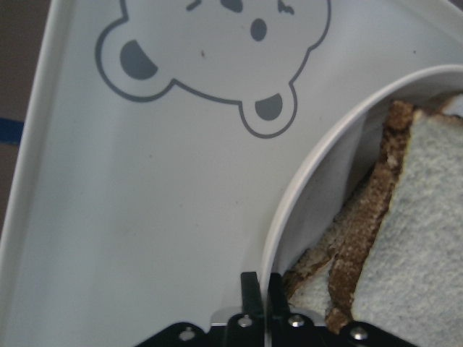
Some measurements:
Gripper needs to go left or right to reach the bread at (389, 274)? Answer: Easy: right.
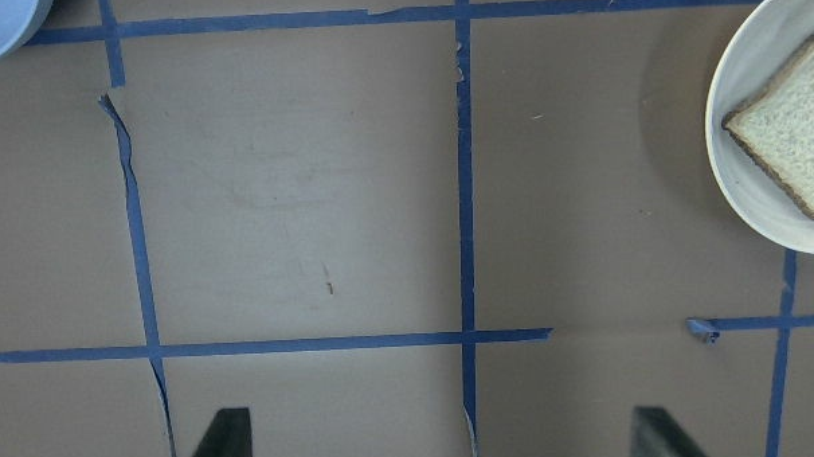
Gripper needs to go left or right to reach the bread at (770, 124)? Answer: Easy: right.
